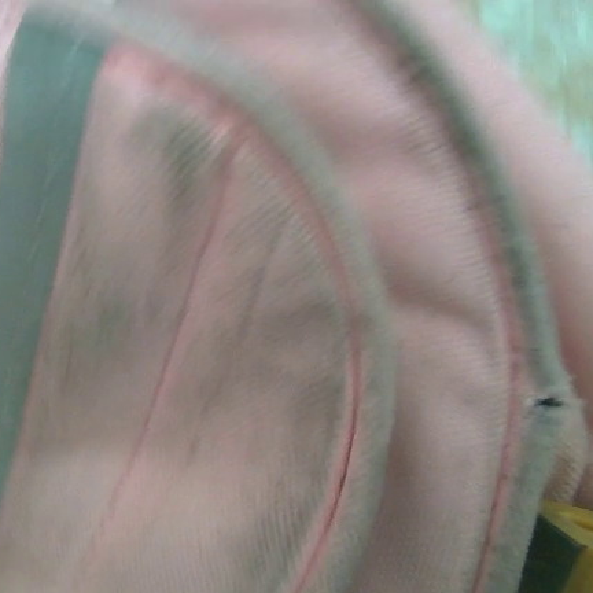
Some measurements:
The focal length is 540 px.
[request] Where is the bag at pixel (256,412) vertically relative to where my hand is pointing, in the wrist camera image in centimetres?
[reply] 2.2 centimeters up
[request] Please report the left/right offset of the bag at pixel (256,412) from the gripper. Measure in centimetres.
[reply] 0.5 centimeters to the right
